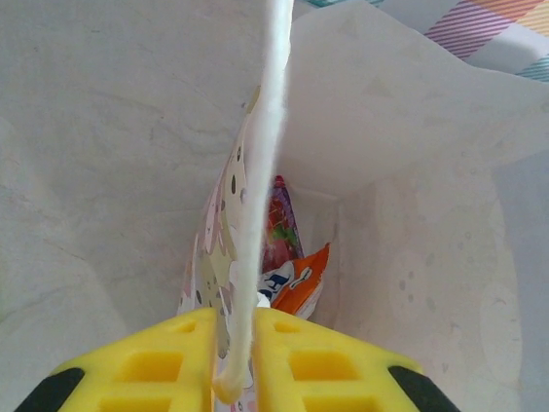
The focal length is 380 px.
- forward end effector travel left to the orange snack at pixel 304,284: 15.3 centimeters
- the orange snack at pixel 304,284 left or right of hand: Right
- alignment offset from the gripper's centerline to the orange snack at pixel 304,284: Right 5.3 centimeters, down 11.9 centimeters
